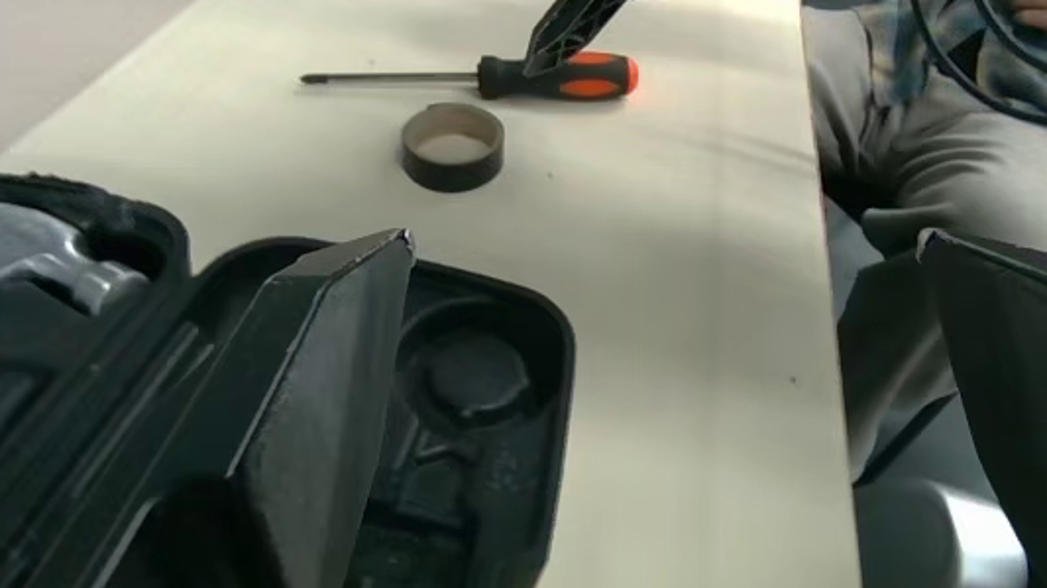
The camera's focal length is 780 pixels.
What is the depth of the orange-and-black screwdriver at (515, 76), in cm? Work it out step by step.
True size ≈ 18.3 cm
Endpoints: (301, 76), (637, 76)
Size in the image = 637 − 301 = 336 px
Distance = focal length × true size ÷ size in the image = 780 × 18.3 ÷ 336 = 42.5 cm
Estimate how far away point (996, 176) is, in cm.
80.5
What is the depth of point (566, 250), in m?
0.344
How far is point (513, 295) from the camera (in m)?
0.283
